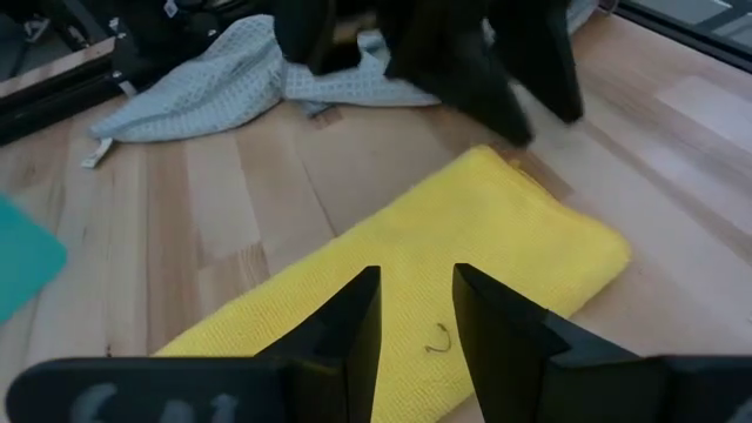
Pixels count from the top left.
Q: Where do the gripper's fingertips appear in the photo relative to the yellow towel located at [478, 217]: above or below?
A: below
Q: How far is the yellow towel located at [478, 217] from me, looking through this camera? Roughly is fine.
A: 20 cm
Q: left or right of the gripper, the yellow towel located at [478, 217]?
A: right
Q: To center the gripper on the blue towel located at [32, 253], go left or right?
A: left
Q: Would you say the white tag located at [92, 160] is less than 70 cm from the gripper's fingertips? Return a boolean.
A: true
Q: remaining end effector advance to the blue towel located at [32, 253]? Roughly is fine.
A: 13 cm
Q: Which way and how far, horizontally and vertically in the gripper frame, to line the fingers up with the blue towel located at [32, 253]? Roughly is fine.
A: left: 24 cm / down: 5 cm
